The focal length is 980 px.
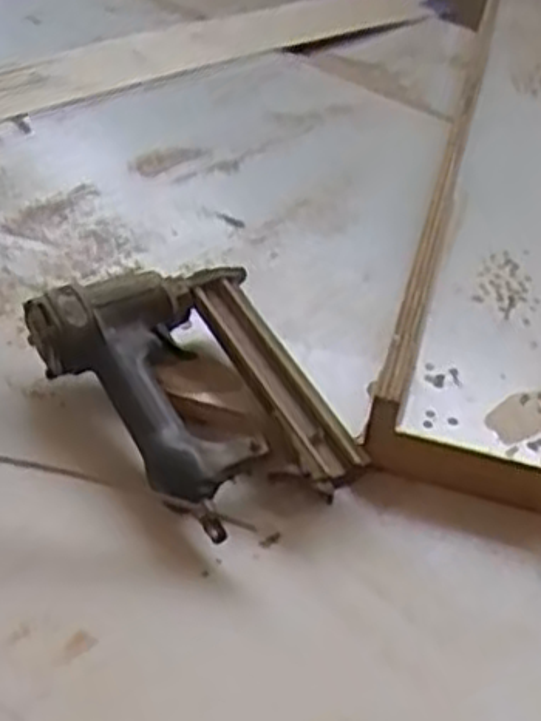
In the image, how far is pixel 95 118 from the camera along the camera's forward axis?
3.452 ft

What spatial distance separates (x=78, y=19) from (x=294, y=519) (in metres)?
0.88

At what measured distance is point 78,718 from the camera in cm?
50.9

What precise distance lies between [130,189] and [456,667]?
578 millimetres

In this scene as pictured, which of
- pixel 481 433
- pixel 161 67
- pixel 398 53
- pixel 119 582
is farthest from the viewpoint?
pixel 398 53

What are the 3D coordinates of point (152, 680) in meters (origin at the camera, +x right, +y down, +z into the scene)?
(-0.066, 0.178, 0.534)

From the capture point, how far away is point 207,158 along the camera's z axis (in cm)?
100.9

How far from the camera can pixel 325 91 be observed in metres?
1.18

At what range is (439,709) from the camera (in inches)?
21.29

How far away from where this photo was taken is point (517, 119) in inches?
44.50

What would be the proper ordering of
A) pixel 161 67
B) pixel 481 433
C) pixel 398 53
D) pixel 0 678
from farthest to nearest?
pixel 398 53 > pixel 161 67 > pixel 481 433 > pixel 0 678

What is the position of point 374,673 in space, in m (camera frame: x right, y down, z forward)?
(0.059, 0.178, 0.552)

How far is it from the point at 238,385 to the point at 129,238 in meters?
0.23

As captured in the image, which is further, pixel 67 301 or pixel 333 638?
pixel 67 301

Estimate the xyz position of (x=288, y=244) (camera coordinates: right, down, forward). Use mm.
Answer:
(16, -106, 908)

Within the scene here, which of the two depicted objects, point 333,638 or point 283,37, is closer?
point 333,638

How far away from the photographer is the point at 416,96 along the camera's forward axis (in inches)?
47.86

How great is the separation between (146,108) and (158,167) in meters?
0.14

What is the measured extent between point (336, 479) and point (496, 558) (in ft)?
0.37

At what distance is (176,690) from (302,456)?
0.17 m

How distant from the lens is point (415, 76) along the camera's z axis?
4.167 feet

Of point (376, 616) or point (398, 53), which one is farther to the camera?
point (398, 53)

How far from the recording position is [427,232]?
0.83 m
